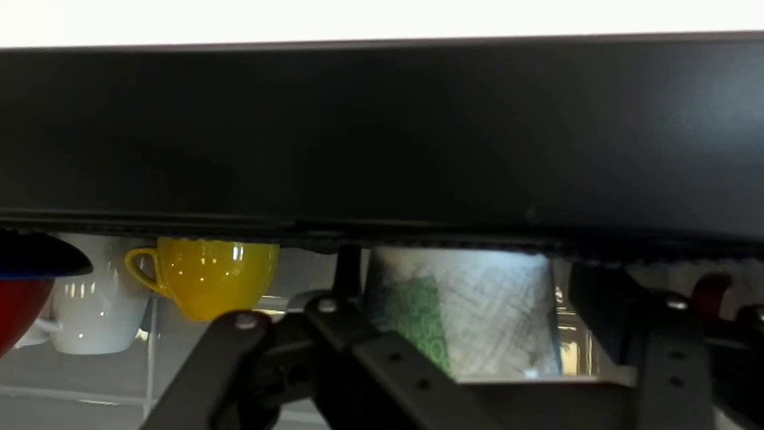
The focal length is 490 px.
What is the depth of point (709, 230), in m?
0.110
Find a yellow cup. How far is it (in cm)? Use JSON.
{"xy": [217, 273], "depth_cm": 38.3}
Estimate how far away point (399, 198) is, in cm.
12.4
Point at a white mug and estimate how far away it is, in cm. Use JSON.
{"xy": [97, 308], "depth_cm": 41.3}
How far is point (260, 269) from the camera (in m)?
0.404
